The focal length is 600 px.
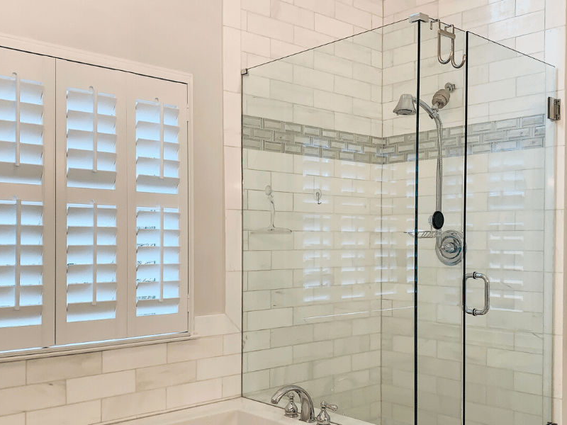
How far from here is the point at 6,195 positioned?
2.03 metres

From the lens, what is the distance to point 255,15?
279 cm

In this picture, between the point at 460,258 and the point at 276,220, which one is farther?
the point at 276,220

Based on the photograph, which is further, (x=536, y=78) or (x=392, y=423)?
(x=536, y=78)

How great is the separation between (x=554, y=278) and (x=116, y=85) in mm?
2013

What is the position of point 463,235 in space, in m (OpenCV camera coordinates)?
(0.65, 0.08, 2.14)

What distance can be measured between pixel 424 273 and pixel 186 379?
1.13 meters

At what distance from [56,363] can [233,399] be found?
2.74 feet

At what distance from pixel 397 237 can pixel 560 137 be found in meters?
1.06

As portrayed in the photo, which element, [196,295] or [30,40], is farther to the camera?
[196,295]

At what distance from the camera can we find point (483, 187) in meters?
2.24

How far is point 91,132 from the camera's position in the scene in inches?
87.5

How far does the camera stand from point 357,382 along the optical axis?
88.9 inches

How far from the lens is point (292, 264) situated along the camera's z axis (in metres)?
2.50

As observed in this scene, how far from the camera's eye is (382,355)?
7.00 feet

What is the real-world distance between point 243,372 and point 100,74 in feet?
4.65

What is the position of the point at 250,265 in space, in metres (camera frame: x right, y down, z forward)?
(-0.15, 0.24, 2.67)

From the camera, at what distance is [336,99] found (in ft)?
7.68

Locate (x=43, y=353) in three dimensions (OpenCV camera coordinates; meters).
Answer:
(-0.84, 0.49, 2.12)

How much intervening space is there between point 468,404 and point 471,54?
1.29 m

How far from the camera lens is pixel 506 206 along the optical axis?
2377 millimetres
